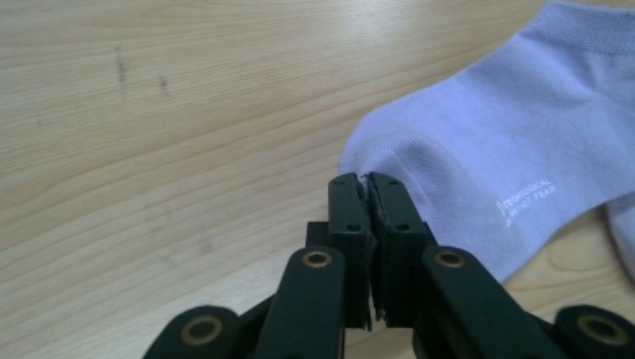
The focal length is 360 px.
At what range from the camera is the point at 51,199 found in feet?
0.54

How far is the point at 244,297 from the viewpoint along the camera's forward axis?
0.489 ft

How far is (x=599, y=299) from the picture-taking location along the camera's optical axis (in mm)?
156

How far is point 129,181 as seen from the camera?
171mm

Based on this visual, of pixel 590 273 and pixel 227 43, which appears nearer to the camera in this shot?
pixel 590 273

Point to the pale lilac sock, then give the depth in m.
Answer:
(510, 142), 0.154 m

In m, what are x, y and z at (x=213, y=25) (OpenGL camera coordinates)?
(-0.066, 0.098, -0.226)

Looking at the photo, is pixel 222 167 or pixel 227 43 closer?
pixel 222 167

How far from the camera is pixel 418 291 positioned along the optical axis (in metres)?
0.07

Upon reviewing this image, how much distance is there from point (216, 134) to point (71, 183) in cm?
7.1

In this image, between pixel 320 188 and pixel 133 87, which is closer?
pixel 320 188

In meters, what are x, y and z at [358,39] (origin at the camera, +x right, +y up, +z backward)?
(0.026, 0.090, -0.227)

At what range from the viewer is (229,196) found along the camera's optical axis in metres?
0.17

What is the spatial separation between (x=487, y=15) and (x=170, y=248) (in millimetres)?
253

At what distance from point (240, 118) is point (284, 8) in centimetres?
9.4

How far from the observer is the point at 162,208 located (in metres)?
0.17

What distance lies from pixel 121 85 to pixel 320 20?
0.420ft

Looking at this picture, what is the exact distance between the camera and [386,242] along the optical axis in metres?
0.07
